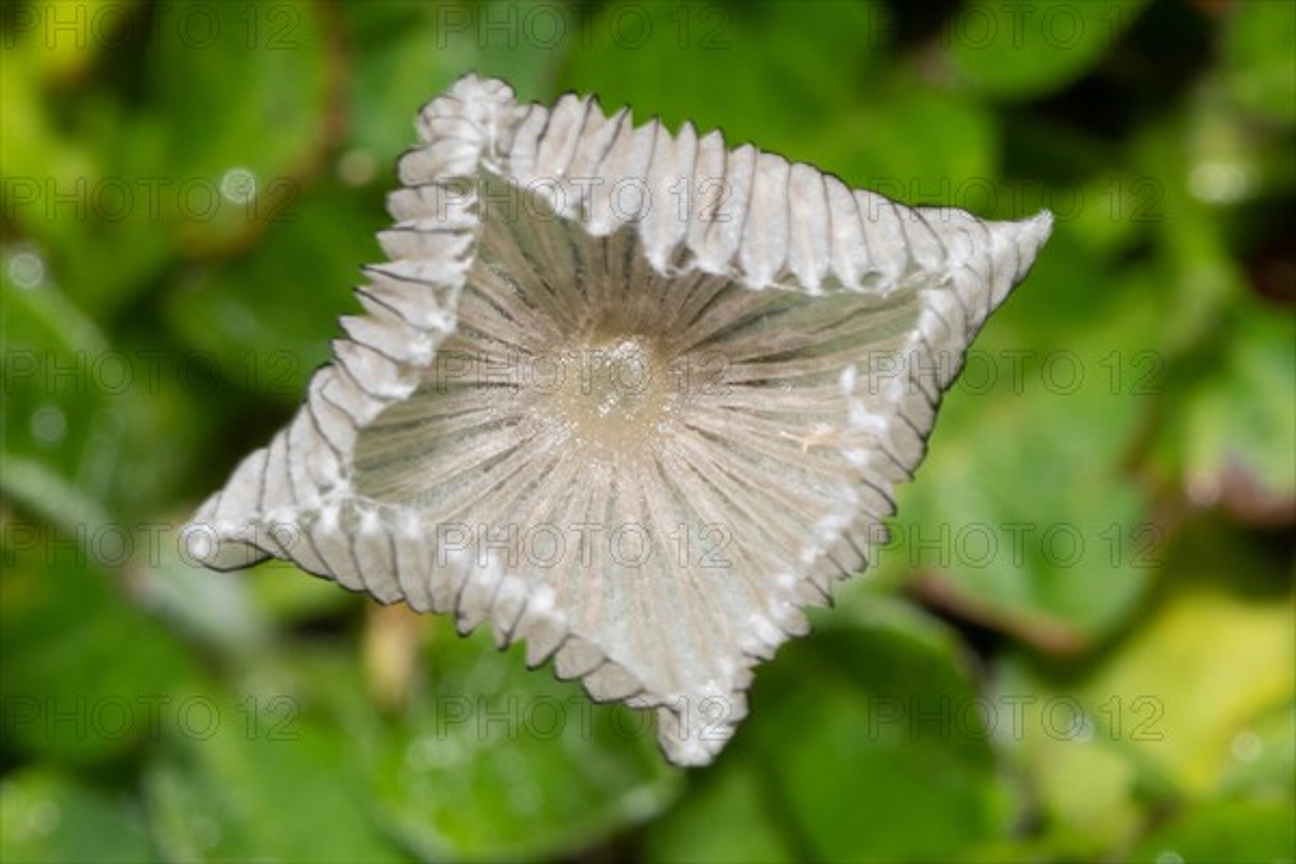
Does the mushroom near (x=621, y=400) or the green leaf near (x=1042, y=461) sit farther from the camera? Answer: the green leaf
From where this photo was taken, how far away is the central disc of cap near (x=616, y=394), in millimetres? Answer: ~95 millimetres
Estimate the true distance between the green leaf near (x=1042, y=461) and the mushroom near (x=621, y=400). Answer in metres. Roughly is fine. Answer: ~0.03 metres
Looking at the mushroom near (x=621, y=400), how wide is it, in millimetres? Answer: ~27 millimetres
